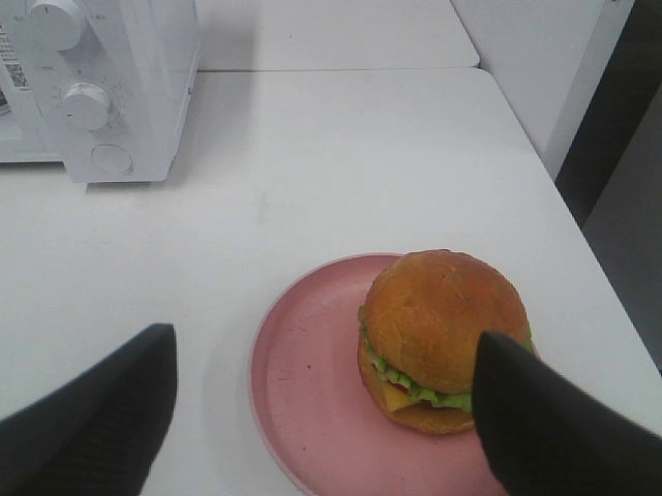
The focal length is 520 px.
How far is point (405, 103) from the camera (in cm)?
64.3
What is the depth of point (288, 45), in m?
0.731
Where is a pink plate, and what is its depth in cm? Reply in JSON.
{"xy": [309, 393], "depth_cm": 36.9}
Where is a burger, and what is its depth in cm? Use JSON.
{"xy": [440, 332], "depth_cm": 30.1}
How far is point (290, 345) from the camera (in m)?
0.393
